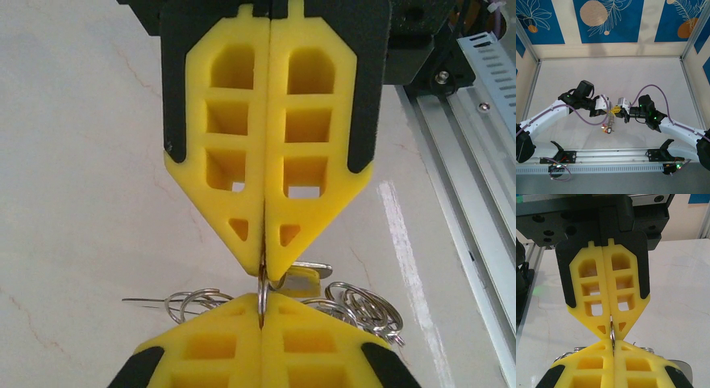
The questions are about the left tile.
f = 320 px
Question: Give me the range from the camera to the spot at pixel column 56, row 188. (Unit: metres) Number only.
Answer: 0.336

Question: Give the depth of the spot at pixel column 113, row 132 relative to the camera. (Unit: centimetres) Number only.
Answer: 36.1

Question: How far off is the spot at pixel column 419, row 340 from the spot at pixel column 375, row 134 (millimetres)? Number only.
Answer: 228

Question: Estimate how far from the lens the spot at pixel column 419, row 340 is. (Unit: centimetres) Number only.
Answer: 23.9

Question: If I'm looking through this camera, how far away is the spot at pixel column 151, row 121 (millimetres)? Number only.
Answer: 362

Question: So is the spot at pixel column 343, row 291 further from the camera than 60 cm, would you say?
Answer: nope

